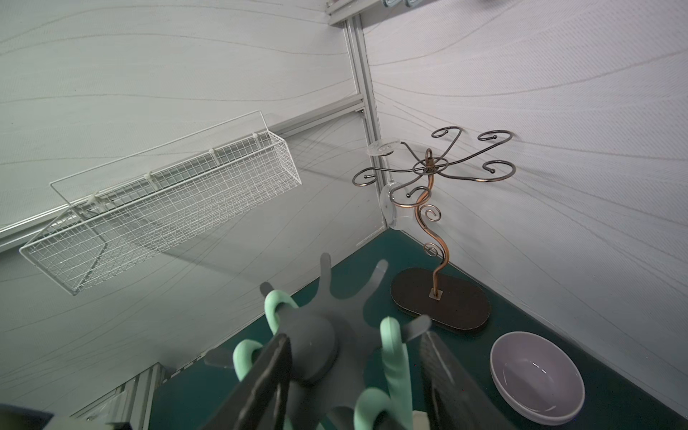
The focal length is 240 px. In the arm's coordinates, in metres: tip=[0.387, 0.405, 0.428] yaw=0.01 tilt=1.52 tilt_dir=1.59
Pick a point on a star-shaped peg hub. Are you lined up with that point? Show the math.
Star-shaped peg hub: at (312, 345)
Going straight down, the gripper lands at: (363, 378)
Offset right in the picture ≈ -0.021 m
Offset up in the picture ≈ 0.009 m
Picture right, in the arm's axes = (cos(yaw), sin(yaw)) = (cos(0.01), sin(0.01)) = (1.000, 0.010)
Picture up, in the arm's axes = (-sin(yaw), cos(yaw)) = (-0.010, 1.000)
Move = offset right · picture right + offset up · picture up = -0.021 · (1.000, 0.010) + 0.009 · (-0.010, 1.000) = (-0.021, 0.009) m
Goal = tip + move = (0.387, 0.405) + (-0.021, 0.009) = (0.366, 0.414) m
Length of the move = √((-0.021)² + 0.009²) = 0.023 m
Lined up (within 0.02 m)? 0.023 ≥ 0.02, so no
